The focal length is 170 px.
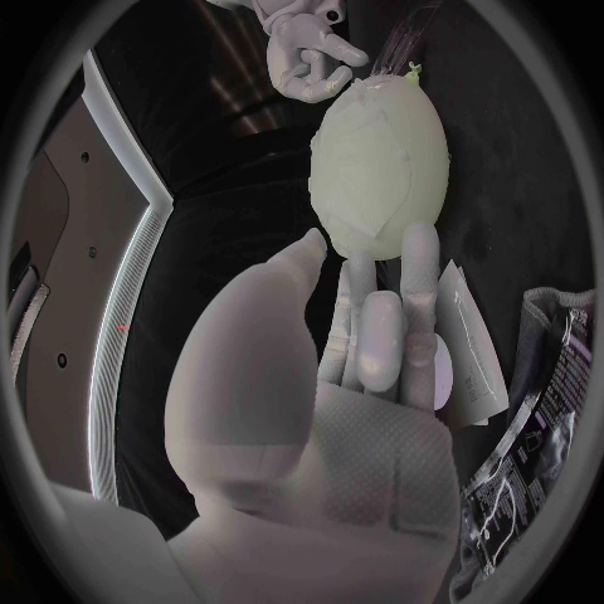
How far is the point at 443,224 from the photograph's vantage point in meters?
0.162

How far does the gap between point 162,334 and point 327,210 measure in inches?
46.38

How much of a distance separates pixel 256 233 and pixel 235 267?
220 millimetres

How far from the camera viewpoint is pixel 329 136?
127 millimetres

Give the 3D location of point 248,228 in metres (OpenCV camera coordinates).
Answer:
(-0.356, -0.399, 1.044)

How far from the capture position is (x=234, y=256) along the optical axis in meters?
0.976

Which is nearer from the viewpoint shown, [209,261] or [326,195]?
[326,195]

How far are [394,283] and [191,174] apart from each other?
188.5cm

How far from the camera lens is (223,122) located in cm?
100.3

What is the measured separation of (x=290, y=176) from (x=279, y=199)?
0.202 metres

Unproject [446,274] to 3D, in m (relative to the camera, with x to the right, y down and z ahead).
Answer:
(0.167, -0.028, 0.157)

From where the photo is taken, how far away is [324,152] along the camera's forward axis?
0.451ft

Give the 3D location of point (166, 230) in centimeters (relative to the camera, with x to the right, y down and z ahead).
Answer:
(-137.6, -59.7, 134.6)

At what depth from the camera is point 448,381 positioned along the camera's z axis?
15.2 cm

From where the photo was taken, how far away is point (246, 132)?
1.098 meters

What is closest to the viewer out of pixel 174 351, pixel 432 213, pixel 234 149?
pixel 432 213

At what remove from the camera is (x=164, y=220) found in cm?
137.3

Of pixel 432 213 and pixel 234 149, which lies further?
pixel 234 149

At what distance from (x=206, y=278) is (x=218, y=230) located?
33.5 cm

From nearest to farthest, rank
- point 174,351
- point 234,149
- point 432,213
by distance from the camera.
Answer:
point 432,213
point 174,351
point 234,149

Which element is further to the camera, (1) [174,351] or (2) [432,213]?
(1) [174,351]

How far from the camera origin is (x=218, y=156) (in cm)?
121.3

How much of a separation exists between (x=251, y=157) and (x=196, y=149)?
0.523m
